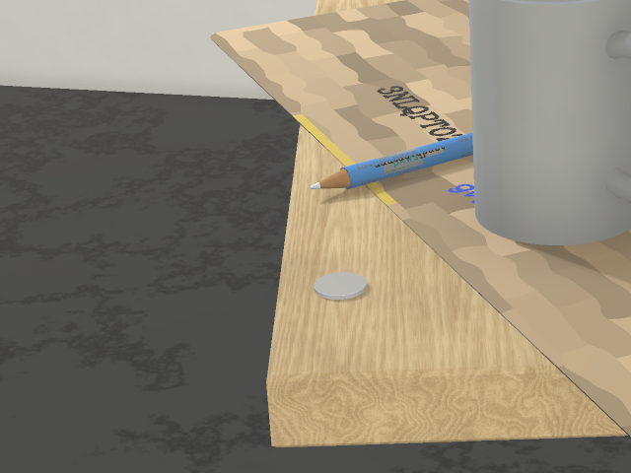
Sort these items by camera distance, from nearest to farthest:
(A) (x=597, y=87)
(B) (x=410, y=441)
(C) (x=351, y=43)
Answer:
1. (B) (x=410, y=441)
2. (A) (x=597, y=87)
3. (C) (x=351, y=43)

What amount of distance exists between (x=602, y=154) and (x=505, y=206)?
0.044 meters

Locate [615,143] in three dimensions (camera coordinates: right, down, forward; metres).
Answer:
(0.115, -0.036, 0.693)

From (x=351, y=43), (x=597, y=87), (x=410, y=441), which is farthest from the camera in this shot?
(x=351, y=43)

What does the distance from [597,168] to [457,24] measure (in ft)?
0.945

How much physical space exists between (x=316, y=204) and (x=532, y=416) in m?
0.170

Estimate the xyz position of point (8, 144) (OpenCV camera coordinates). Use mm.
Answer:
(-590, -177, 3470)

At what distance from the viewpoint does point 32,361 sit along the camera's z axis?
2.650 metres

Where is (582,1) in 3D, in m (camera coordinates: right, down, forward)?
(0.098, -0.087, 0.666)

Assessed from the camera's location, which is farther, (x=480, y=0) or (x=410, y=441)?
(x=480, y=0)

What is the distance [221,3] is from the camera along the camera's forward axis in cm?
355.2

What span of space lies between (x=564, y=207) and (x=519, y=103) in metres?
0.045

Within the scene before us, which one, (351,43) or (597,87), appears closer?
(597,87)

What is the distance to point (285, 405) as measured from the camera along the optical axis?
2.061 ft

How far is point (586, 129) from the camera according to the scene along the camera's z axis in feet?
2.249

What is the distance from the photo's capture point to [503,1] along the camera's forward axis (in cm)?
67.3

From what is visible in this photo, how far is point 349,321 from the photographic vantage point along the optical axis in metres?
0.658

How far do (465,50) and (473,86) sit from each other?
0.221 m

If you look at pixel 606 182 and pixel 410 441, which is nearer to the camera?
pixel 410 441

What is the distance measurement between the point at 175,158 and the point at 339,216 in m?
2.621

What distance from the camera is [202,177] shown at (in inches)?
128.08

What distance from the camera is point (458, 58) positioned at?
91.5cm

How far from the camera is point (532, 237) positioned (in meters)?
0.707
